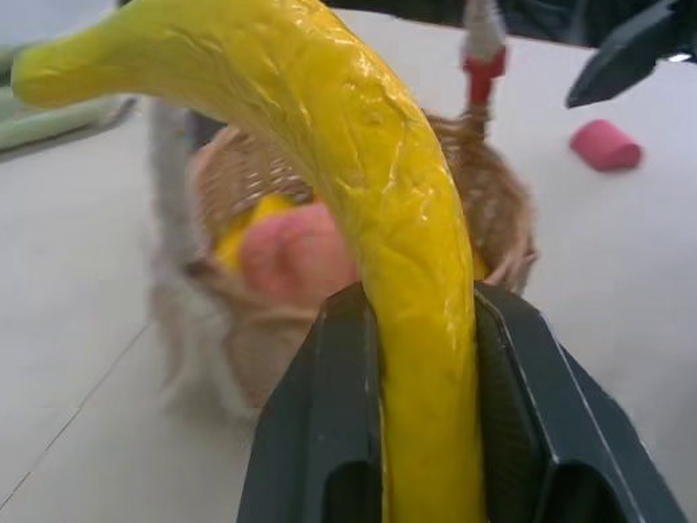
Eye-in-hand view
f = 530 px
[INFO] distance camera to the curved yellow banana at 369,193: 7.9cm.
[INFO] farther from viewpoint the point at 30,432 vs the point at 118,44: The point at 30,432.
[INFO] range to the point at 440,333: 7.2cm.
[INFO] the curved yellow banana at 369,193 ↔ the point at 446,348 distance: 2.5cm.
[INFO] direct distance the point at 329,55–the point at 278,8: 1.4cm.
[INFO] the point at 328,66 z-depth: 8.3cm.
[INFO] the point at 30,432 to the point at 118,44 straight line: 26.0cm.
